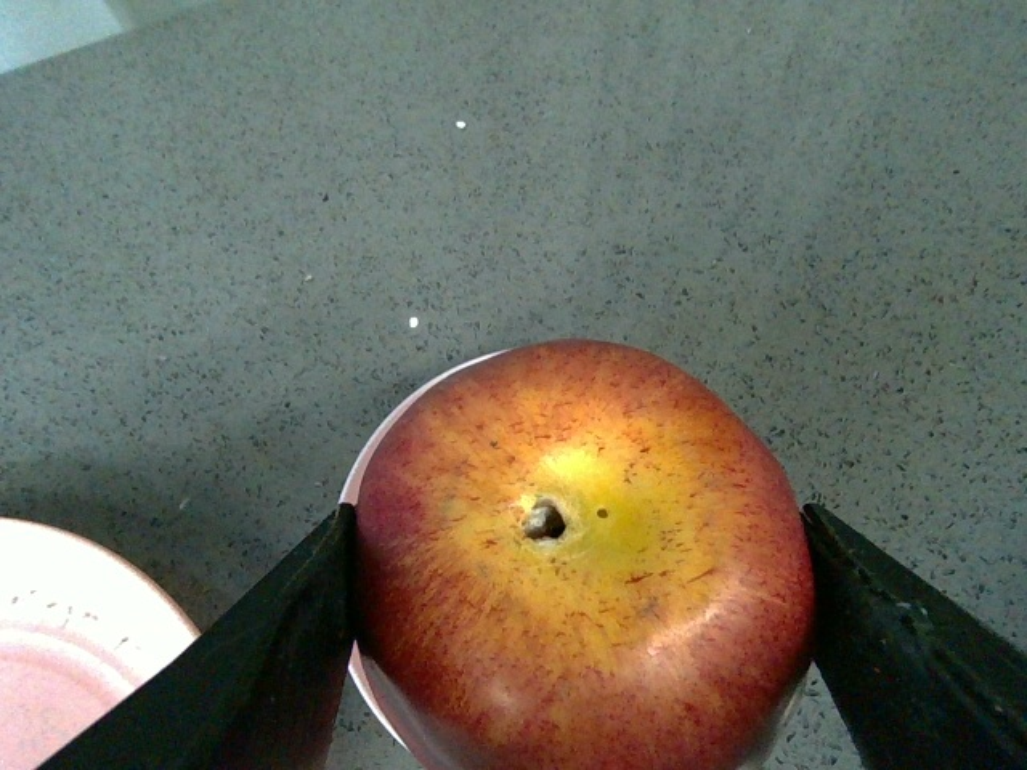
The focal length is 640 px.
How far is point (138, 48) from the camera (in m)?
0.352
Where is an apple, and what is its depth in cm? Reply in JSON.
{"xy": [586, 573], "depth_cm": 8.0}
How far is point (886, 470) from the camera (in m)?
0.228
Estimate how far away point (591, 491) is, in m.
0.086
